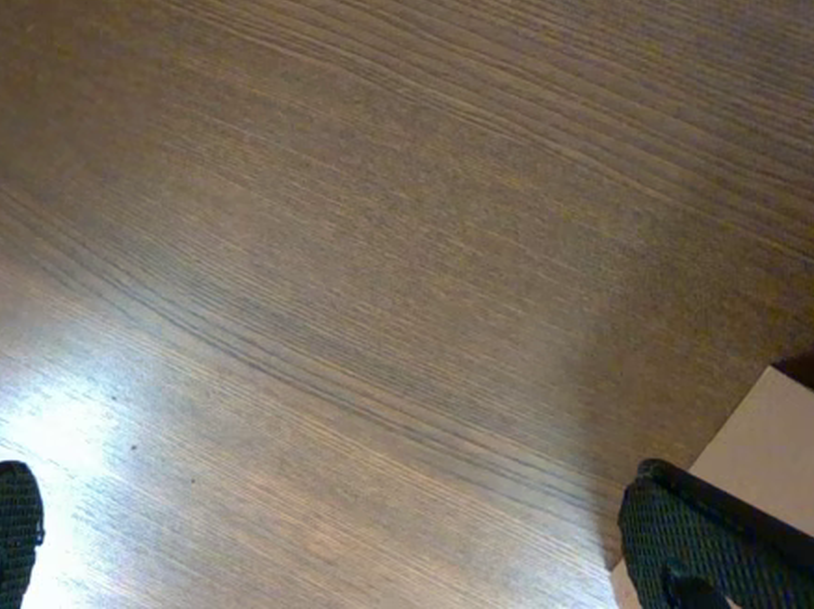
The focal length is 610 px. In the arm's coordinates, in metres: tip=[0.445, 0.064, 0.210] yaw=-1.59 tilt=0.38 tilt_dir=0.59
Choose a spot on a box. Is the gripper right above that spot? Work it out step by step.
Box: at (800, 457)
Where the gripper would land: (437, 281)
Offset right in the image ≈ 0.144 m
Offset up in the image ≈ -0.053 m
Image right, in the arm's axes = (cos(yaw), sin(yaw)) = (cos(-1.59), sin(-1.59)) = (-0.019, -1.000)
Image up, in the arm's axes = (-sin(yaw), cos(yaw)) = (1.000, -0.019)
Move = offset right × image right + offset up × image up = 0.144 × (-0.019, -1.000) + (-0.053) × (1.000, -0.019) = (-0.056, -0.143) m
New position = tip + move = (0.445, 0.064) + (-0.056, -0.143) = (0.389, -0.079) m
Length of the move = √((-0.056)² + (-0.143)²) = 0.154 m
Lined up (within 0.02 m)? 0.154 ≥ 0.02, so no
